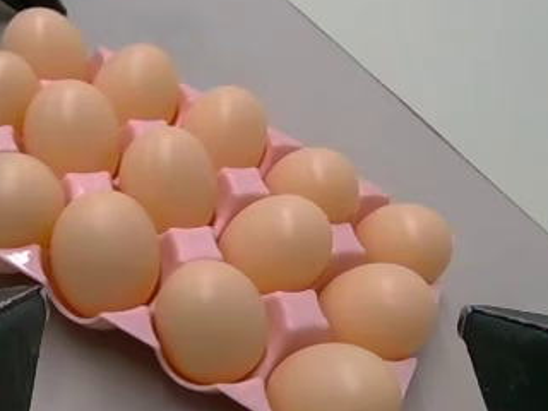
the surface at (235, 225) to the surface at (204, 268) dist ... 1.4 in
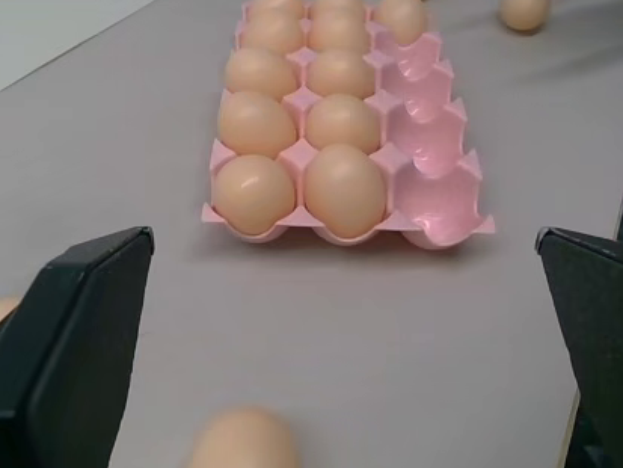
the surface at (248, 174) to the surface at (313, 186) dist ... 1.2 in
